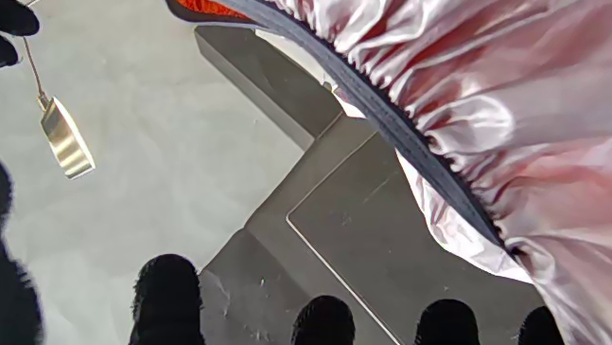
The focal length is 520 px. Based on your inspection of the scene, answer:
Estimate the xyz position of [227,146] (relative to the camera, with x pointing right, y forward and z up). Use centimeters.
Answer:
(-11.4, 76.0, 3.8)

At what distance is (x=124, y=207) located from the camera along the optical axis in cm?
81.9

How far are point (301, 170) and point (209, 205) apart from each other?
0.509ft

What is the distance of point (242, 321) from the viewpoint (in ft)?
2.035

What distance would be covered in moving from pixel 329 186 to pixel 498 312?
0.782 feet

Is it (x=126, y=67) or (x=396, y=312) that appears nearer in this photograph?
(x=396, y=312)

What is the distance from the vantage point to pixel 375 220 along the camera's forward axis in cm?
59.3

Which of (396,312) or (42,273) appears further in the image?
(42,273)

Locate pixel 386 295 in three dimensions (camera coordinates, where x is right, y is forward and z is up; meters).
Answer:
(0.088, 0.559, -0.132)

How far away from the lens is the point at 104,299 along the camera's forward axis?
768 mm

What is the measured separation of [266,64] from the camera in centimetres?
78.4

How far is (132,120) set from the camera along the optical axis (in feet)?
2.899

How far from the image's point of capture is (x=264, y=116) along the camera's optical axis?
0.745 m

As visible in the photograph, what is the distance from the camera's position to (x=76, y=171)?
905 millimetres

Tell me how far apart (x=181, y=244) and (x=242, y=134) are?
178 mm

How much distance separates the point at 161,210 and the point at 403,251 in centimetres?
38.6

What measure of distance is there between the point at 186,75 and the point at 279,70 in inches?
7.22

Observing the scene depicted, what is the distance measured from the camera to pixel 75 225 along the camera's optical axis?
0.856 meters

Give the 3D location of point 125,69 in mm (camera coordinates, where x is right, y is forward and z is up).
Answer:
(-325, 942, 186)

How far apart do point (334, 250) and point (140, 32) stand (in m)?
0.603
